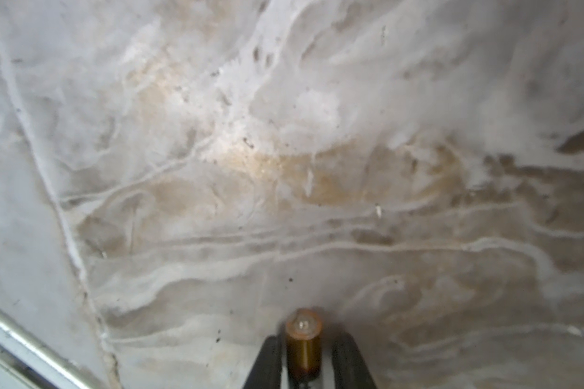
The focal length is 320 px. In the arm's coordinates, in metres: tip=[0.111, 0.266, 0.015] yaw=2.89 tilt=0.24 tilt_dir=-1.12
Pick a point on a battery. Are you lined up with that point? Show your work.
Battery: pixel (304, 326)
Going straight down, the gripper lands at: (304, 352)
Error right in the image: about 0.001 m
Error up in the image: about 0.009 m
Image right, in the arm's axes = (cos(yaw), sin(yaw)) = (cos(2.89), sin(2.89)) = (-0.969, 0.249)
Image up, in the arm's axes = (-sin(yaw), cos(yaw)) = (-0.249, -0.969)
Move = error right * image right + error up * image up = 0.001 * (-0.969, 0.249) + 0.009 * (-0.249, -0.969) = (-0.003, -0.008) m
Goal = tip + move = (0.111, 0.266) + (-0.003, -0.008) = (0.108, 0.258) m
Distance to move = sqrt((-0.003)^2 + (-0.008)^2) = 0.009 m
Lined up (within 0.02 m)? 0.009 < 0.02, so yes
